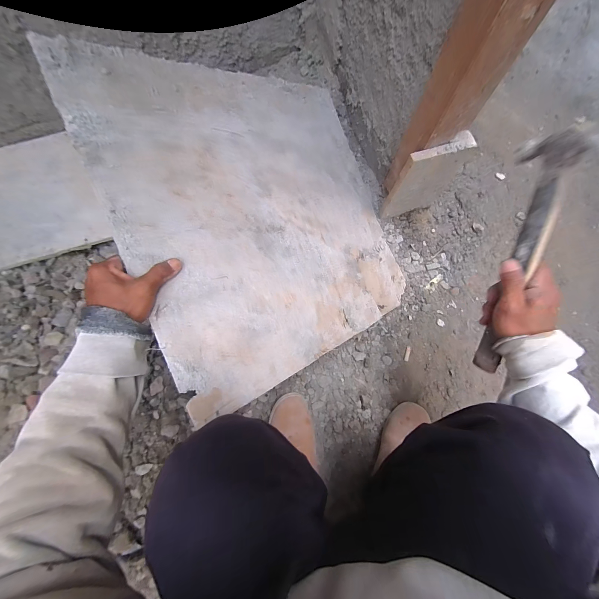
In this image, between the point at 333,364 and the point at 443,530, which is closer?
the point at 443,530

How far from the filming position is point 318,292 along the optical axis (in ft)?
1.635

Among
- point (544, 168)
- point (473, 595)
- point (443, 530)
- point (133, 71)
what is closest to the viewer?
point (473, 595)

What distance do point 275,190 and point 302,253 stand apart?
133 millimetres

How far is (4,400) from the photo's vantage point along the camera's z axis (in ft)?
1.427

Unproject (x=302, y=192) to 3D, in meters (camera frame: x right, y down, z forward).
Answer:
(0.007, -0.226, 0.537)

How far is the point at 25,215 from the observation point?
0.609m

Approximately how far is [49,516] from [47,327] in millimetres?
370

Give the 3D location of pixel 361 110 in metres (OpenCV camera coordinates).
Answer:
(0.153, -0.467, 0.629)

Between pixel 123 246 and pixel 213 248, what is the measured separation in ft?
0.389

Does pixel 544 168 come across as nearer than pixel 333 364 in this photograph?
Yes

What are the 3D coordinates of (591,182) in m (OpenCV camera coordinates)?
(0.811, -0.327, 0.709)

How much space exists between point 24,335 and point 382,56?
0.840m

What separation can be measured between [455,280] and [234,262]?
1.854 feet

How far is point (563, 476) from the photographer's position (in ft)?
0.649

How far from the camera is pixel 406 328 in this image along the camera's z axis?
2.084 feet

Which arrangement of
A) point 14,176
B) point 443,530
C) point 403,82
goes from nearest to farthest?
point 443,530
point 403,82
point 14,176

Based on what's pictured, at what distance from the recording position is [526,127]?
784 mm

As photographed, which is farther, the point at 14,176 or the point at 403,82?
the point at 14,176

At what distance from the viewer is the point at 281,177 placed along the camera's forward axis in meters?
0.514

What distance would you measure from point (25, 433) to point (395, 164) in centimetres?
71.3

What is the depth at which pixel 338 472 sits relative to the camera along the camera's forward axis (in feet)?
1.879

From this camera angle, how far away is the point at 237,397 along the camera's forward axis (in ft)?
1.207
